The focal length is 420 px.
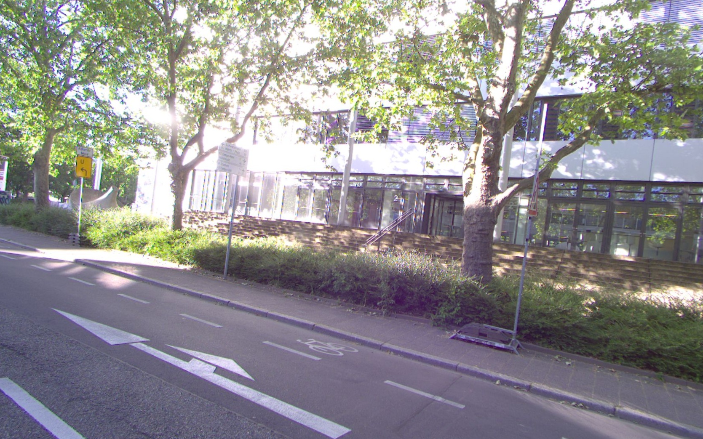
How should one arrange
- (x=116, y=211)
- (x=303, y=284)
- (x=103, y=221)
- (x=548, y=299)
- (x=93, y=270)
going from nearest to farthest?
(x=548, y=299)
(x=303, y=284)
(x=93, y=270)
(x=103, y=221)
(x=116, y=211)

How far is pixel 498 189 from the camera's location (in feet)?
28.9

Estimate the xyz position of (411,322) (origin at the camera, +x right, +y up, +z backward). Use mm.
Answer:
(1232, -2033, -8442)

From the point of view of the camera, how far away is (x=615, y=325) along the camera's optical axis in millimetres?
7402

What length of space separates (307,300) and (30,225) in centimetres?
1567

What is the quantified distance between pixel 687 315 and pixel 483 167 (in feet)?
14.7

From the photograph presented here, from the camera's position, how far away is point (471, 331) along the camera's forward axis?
23.8 feet

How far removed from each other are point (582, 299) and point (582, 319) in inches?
36.7

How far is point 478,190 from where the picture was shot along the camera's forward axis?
874 centimetres

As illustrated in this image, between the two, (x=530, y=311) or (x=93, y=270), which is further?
(x=93, y=270)

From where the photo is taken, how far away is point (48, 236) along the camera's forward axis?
17.2 m

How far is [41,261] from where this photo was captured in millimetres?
11187

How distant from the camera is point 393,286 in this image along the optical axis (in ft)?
29.3

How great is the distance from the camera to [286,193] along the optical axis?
93.1 feet

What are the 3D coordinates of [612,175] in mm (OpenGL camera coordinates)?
(11246, 1810, -18084)

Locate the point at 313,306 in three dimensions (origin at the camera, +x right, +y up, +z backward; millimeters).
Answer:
(-845, -1856, -9102)

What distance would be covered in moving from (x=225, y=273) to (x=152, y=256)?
379 centimetres

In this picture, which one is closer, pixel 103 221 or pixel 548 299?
pixel 548 299

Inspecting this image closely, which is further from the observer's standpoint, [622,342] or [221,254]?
[221,254]

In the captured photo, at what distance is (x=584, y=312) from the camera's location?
7.76 meters

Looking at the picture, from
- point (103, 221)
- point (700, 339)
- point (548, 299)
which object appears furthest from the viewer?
point (103, 221)

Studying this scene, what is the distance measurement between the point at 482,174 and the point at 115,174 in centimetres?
5939

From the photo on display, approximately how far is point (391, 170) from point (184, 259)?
13.8m
